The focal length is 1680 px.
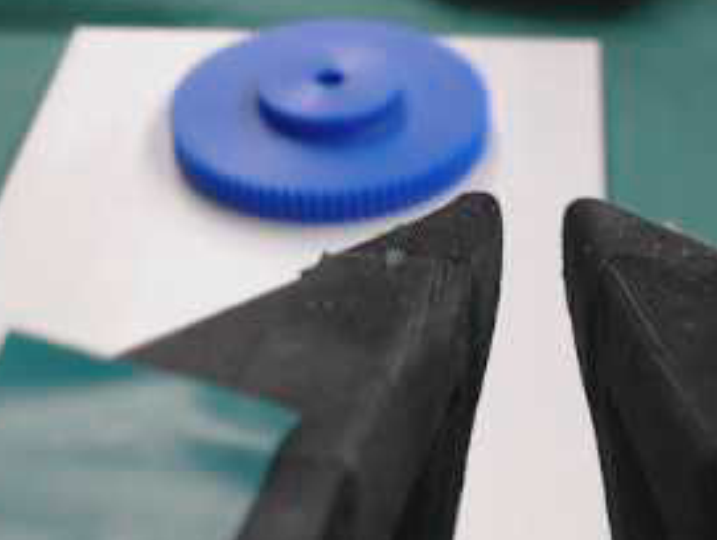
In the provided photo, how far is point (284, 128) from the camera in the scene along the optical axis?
2.144 feet

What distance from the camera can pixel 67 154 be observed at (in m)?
0.680

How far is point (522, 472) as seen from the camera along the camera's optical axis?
529 mm

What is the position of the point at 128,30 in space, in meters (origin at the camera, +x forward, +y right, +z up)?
(0.755, -0.102, 0.107)

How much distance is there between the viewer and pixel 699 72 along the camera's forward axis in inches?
28.52

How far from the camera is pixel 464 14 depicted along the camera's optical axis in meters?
0.751

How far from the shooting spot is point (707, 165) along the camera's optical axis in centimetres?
66.6

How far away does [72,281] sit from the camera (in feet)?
2.027

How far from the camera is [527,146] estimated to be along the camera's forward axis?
668mm

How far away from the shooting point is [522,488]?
1.718 ft
